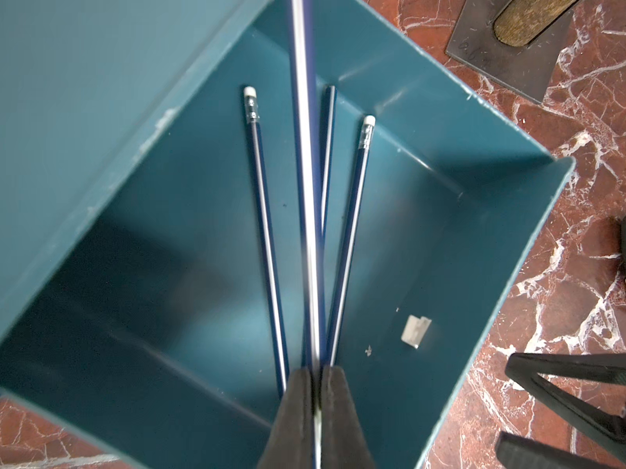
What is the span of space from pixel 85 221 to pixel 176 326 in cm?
8.4

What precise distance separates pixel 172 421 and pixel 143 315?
0.055m

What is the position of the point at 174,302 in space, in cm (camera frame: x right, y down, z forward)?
(-7.6, 3.5, 14.6)

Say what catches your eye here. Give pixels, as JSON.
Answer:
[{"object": "dark blue pencil", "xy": [305, 162]}]

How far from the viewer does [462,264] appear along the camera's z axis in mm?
131

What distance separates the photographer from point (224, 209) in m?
0.153

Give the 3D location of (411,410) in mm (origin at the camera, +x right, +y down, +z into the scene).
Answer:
(41, 68, 108)

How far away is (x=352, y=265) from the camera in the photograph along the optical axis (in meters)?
0.160

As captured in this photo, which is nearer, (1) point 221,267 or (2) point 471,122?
(2) point 471,122

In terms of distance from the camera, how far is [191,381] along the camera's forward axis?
0.143m

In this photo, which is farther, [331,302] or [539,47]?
[539,47]

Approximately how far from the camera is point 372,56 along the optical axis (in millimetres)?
123

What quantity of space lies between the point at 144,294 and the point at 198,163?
7.3cm

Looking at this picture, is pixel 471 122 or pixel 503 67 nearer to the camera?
pixel 471 122

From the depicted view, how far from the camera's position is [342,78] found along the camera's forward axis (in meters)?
0.148

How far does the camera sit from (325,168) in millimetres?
158

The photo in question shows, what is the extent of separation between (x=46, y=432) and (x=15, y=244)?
12.97 inches

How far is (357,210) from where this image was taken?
0.519 ft
